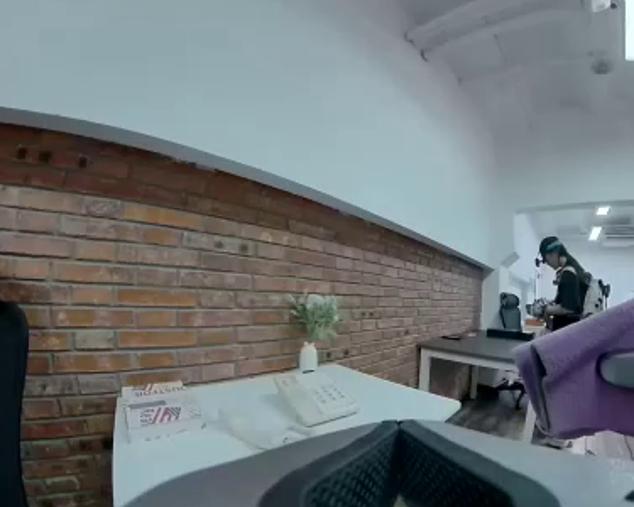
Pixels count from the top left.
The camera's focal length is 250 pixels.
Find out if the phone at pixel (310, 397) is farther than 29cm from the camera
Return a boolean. True
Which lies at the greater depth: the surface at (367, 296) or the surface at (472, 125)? The surface at (472, 125)
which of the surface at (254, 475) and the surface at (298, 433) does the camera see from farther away The surface at (298, 433)
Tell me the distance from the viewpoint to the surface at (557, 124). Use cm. About 193.2cm
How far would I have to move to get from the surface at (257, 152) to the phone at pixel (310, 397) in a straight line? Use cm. About 72.7cm
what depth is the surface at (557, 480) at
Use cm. About 3.1cm
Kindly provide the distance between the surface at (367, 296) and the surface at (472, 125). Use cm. About 207.5cm
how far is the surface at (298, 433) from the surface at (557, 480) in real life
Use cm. About 56.6cm
